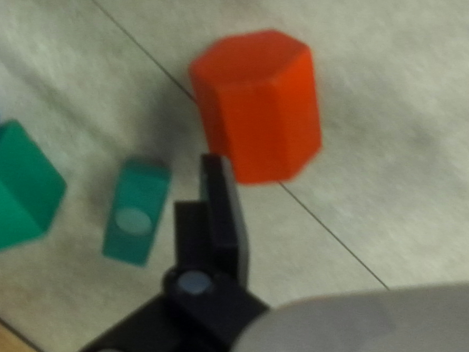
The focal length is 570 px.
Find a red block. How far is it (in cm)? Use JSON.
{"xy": [257, 107], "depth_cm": 18.1}
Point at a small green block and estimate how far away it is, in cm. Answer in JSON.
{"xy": [135, 210], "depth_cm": 23.1}
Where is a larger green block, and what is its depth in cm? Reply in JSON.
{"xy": [4, 186], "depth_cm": 22.4}
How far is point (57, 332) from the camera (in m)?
0.340
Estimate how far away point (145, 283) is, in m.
0.300
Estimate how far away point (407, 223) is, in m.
0.248
